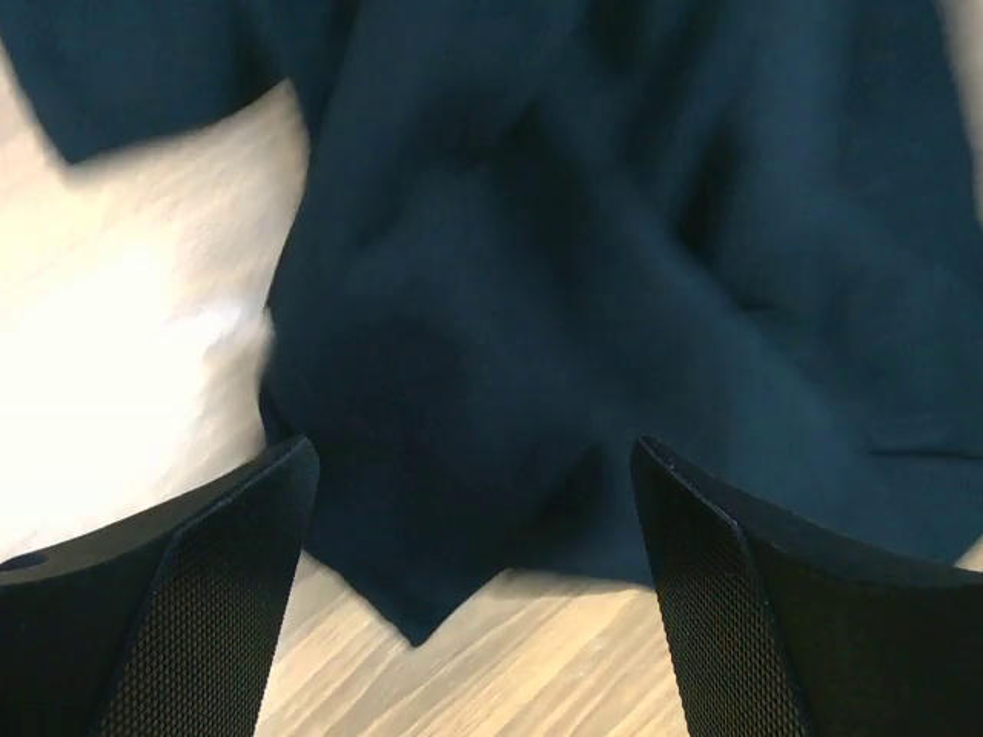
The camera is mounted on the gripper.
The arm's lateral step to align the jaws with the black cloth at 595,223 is 0.039 metres to the right.
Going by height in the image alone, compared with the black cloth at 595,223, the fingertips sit lower.
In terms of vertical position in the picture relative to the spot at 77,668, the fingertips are further up.
